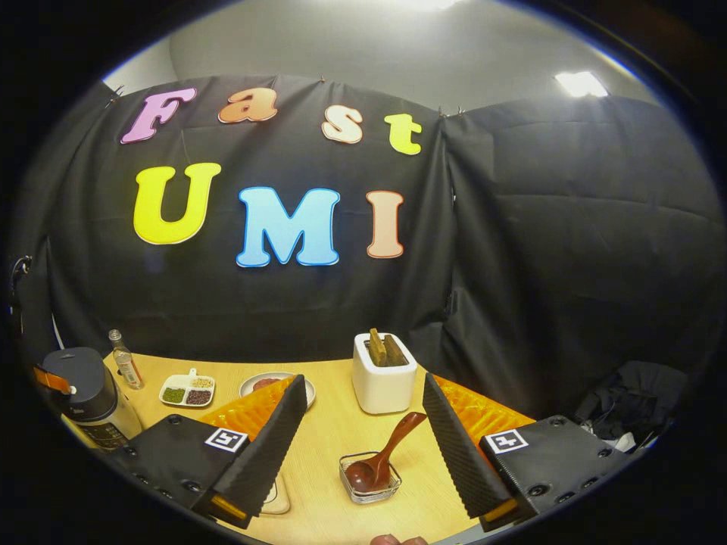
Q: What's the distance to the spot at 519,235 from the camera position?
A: 77.3 cm.
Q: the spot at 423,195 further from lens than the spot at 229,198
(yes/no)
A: Yes.
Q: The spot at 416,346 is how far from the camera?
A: 99.2 cm.
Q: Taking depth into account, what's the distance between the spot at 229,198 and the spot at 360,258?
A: 52.9 cm.
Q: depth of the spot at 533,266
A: 72.0 cm.
